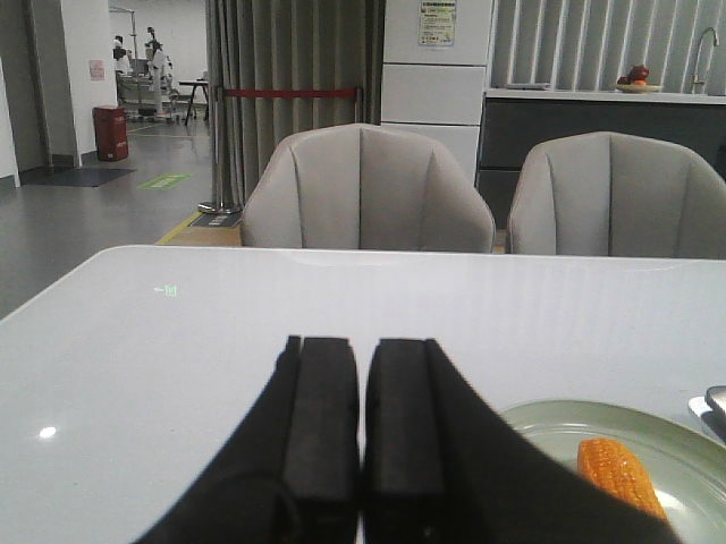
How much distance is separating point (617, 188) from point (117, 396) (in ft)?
3.488

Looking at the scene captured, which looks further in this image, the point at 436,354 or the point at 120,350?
the point at 120,350

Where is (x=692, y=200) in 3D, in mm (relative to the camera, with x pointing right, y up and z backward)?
(661, 94, -1129)

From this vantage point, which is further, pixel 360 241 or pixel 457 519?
pixel 360 241

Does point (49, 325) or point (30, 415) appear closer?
point (30, 415)

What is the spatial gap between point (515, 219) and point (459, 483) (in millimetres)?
1071

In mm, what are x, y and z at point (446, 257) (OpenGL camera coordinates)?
(129, -17, -867)

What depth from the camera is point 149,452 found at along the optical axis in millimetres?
413

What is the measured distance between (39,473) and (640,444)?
43.5 centimetres

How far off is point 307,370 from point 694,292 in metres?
0.800

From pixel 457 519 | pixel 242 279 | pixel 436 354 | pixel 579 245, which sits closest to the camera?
pixel 457 519

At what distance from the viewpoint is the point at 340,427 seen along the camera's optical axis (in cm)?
8.5

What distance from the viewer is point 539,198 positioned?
44.71 inches

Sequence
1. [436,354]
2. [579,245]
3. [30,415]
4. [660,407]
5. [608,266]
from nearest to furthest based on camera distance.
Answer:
1. [436,354]
2. [30,415]
3. [660,407]
4. [608,266]
5. [579,245]

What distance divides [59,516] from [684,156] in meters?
1.227

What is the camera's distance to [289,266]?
0.807 m

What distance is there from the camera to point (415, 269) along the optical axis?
813mm

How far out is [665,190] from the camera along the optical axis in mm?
1156

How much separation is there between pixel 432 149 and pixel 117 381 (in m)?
0.824

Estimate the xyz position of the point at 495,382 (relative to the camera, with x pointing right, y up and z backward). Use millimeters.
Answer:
(122, -126, -519)

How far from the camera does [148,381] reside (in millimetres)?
507

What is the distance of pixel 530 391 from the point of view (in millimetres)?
506

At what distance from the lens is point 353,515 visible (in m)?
0.073
